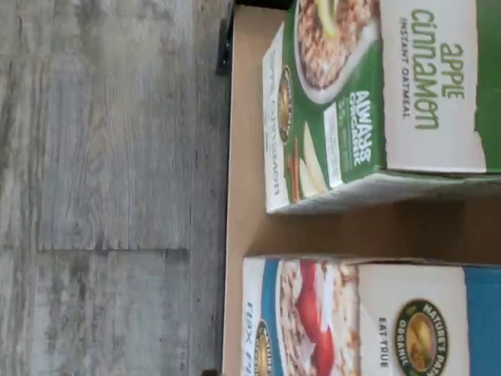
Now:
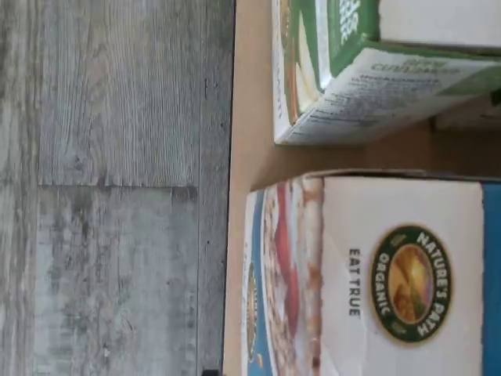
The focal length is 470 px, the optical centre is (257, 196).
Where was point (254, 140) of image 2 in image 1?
[248, 210]
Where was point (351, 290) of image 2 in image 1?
[381, 348]
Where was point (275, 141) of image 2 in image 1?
[268, 211]
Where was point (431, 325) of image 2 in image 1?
[436, 371]
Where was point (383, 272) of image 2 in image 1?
[402, 334]
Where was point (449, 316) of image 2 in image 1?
[448, 364]
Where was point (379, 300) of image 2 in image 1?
[400, 355]
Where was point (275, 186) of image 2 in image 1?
[296, 261]
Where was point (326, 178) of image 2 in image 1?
[359, 266]
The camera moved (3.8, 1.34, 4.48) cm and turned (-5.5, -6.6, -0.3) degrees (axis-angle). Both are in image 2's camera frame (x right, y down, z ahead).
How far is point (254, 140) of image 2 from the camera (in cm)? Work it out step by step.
Same point in image 1: (248, 210)
Lens distortion: small
With the camera's turn undone = (248, 210) rotated by (5.5, 6.6, 0.3) degrees = (302, 165)
Parallax in x = 302 - 254 = 48 px
Pixels from centre = 302 - 257 = 45 px
Depth = (focal length × move right - pixels from centre × move ahead) / parallax = (470 × 3.8 - 45 × 4.48) / 48 = (1786 - 201.6) / 48 = 1584.4 / 48 = 33.0 cm
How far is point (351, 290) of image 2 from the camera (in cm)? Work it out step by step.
Same point in image 1: (381, 348)
Lens distortion: small
With the camera's turn undone = (381, 348) rotated by (5.5, 6.6, 0.3) degrees = (436, 305)
Parallax in x = 436 - 351 = 85 px
Pixels from centre = 436 - 257 = 179 px
Depth = (focal length × move right - pixels from centre × move ahead) / parallax = (470 × 3.8 - 179 × 4.48) / 85 = (1786 - 801.92) / 85 = 984.08 / 85 = 11.6 cm
